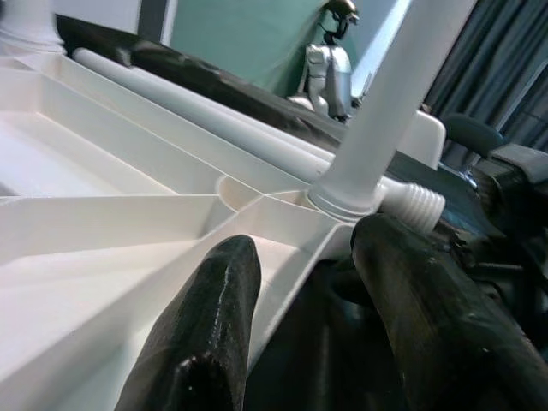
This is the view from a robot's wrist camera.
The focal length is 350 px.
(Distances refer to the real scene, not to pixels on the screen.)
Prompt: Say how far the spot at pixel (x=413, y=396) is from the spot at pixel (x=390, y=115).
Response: 19.4 cm.

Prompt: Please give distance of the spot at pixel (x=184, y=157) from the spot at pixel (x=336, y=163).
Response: 10.7 cm.

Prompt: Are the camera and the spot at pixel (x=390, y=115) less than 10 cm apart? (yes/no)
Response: No.

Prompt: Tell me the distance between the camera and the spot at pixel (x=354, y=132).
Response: 24.0 cm.

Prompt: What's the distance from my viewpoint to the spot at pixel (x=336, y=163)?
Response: 25.0 cm.

